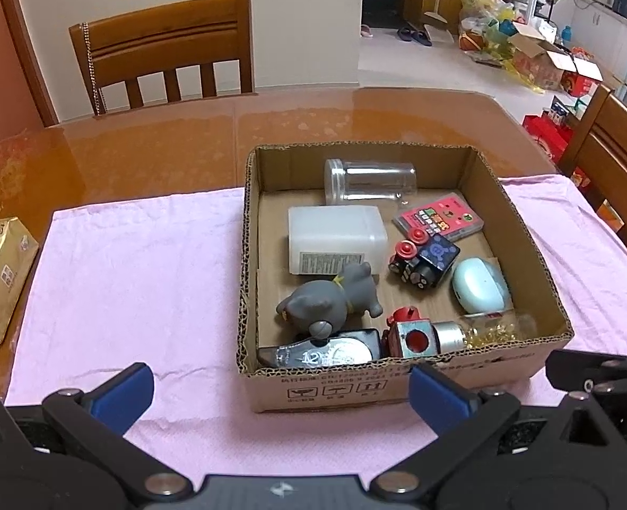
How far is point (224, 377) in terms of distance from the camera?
30.5 centimetres

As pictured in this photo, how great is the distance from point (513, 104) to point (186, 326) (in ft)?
8.995

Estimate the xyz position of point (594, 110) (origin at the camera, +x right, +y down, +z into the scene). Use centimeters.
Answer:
(48.4, -25.0, 51.6)

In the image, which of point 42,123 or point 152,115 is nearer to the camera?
point 152,115

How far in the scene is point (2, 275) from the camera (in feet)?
1.020

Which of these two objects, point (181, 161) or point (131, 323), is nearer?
point (131, 323)

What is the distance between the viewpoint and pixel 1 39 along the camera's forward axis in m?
1.269

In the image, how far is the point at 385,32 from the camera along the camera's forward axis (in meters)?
3.092

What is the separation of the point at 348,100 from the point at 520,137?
0.296 metres

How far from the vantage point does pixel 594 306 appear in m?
0.357

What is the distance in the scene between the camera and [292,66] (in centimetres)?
202.5

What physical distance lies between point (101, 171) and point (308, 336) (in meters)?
0.378

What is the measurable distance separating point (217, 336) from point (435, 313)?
0.632ft

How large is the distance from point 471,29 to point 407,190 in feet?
11.772

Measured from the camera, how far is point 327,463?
264 mm

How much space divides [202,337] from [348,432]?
0.480ft

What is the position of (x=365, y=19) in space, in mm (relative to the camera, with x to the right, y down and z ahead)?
(525, -2219, 3238)

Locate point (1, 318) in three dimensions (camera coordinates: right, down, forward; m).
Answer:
(-0.313, 0.061, 0.304)

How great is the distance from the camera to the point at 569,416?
0.075 m

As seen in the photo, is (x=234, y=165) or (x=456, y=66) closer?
(x=234, y=165)

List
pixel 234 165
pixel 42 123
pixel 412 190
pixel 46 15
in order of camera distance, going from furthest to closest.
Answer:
pixel 42 123 → pixel 46 15 → pixel 234 165 → pixel 412 190

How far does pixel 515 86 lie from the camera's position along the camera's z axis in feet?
8.446

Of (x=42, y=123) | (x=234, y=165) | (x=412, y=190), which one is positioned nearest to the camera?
(x=412, y=190)
